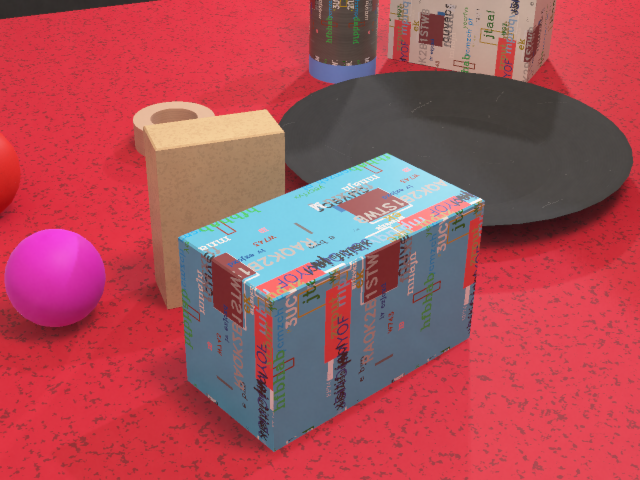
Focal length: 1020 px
Question: Does point column 462, row 269 or the plate at column 465, row 139 sit farther from the camera?
Answer: The plate at column 465, row 139 is more distant.

Question: Compare the ball at column 54, row 277 with the box at column 328, row 294: which one is closer to the camera?
Answer: The box is closer to the camera.

Question: Measured from the camera, is point column 414, row 418 farther than point column 411, row 93?
Answer: No.

Question: please estimate depth for point column 472, row 285
Answer: Close to 0.496 meters.

Question: More than 0.4 meters between the camera and point column 130, row 5?
Answer: Yes.

